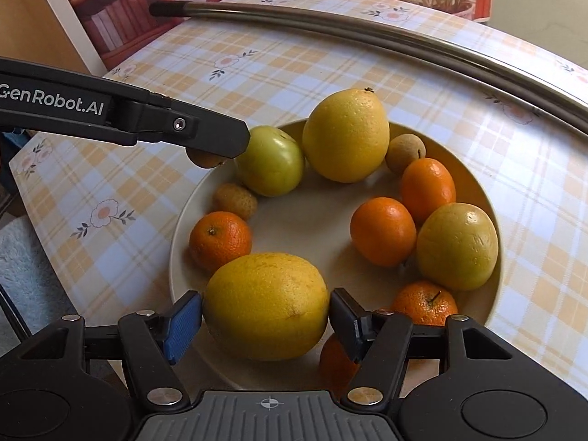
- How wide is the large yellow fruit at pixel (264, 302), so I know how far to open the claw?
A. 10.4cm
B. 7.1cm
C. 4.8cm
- C
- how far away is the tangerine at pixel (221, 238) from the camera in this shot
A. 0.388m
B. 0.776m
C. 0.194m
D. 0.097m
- C
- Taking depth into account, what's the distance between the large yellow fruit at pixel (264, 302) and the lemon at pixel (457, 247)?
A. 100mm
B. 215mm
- A
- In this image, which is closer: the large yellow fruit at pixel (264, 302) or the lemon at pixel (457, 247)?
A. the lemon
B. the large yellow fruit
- B
